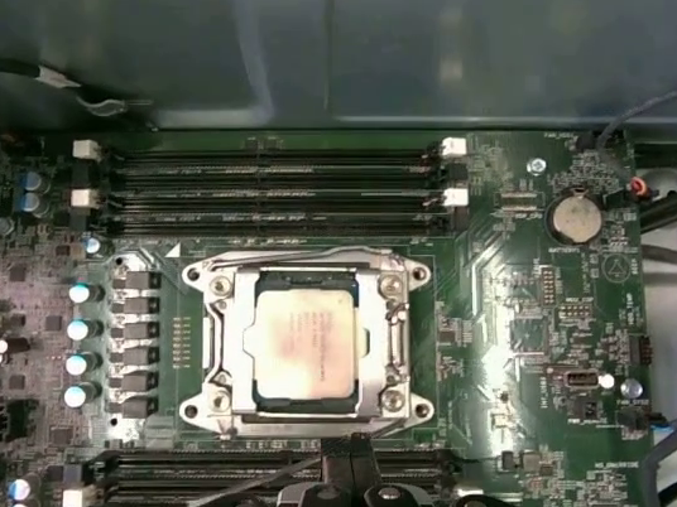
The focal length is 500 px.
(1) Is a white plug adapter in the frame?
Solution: no
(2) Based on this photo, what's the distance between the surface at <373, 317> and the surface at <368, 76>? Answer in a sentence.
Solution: In the real scene, the surface at <373, 317> and the surface at <368, 76> are separated by 9.1 cm, point to point.
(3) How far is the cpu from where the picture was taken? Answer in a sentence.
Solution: In camera coordinates, the cpu has a depth of 19.8 cm.
